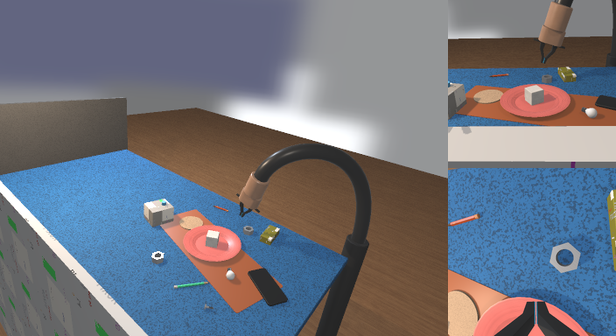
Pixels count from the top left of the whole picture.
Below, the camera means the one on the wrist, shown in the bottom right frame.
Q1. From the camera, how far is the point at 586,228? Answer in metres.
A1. About 0.188 m

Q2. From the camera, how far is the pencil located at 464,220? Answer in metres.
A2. About 0.251 m

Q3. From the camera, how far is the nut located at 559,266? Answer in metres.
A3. About 0.182 m

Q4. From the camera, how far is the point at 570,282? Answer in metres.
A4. About 0.196 m

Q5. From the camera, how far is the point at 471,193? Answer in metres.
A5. About 0.255 m

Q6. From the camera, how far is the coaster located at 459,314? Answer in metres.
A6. About 0.263 m

